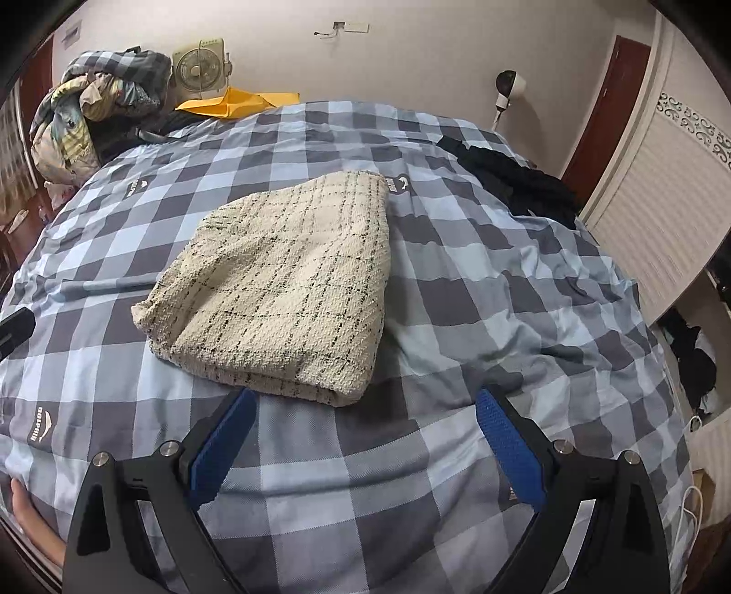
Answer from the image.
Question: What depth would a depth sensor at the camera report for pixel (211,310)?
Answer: 222 millimeters

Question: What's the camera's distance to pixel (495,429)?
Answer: 92 millimeters

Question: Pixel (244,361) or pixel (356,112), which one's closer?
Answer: pixel (244,361)

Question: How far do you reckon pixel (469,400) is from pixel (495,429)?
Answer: 199 millimeters

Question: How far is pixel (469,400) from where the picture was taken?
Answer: 276 millimeters

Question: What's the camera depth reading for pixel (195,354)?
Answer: 207 millimeters

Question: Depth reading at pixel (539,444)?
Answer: 67 millimeters

